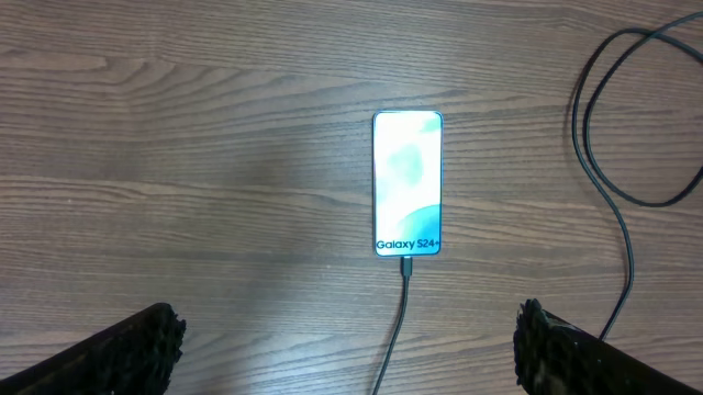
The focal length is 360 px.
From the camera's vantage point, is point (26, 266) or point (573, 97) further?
point (573, 97)

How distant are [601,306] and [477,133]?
0.271 metres

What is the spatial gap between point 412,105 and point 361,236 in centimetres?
15.4

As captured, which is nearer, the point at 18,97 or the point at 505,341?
the point at 18,97

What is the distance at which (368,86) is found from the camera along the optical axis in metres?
0.384

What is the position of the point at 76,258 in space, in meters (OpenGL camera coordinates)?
(-0.287, -0.063, -0.367)

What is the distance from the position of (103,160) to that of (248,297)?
8.11 inches

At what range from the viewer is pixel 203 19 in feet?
1.183

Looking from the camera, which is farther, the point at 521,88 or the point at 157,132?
the point at 521,88

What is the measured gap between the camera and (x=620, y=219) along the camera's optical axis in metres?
0.422

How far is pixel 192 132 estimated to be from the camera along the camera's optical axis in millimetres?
369

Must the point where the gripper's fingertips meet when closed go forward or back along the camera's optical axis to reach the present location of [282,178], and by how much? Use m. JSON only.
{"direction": "forward", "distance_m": 0.288}

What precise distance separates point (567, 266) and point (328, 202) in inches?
11.75

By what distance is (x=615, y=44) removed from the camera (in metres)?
0.410

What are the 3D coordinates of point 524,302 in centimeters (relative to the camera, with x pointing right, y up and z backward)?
(20.7, -12.5, -42.7)

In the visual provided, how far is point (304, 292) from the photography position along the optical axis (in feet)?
1.301

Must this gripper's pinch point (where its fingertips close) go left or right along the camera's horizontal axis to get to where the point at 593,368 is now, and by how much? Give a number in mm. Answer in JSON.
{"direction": "right", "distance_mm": 47}

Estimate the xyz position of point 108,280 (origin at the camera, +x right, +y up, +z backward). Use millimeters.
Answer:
(-258, -87, -373)

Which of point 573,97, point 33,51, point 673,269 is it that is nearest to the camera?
point 33,51

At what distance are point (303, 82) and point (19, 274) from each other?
1.159ft

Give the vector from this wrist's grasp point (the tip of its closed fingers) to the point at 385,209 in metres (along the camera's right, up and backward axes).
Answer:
(0.036, 0.022, -0.295)

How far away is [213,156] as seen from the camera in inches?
14.70

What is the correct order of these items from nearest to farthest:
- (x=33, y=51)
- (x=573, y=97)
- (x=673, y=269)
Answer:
1. (x=33, y=51)
2. (x=573, y=97)
3. (x=673, y=269)

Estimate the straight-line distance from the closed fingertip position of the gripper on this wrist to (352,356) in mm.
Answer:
347

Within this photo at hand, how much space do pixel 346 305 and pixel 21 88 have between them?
15.63 inches

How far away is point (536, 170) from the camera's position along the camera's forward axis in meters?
0.414

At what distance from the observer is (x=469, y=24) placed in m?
0.390
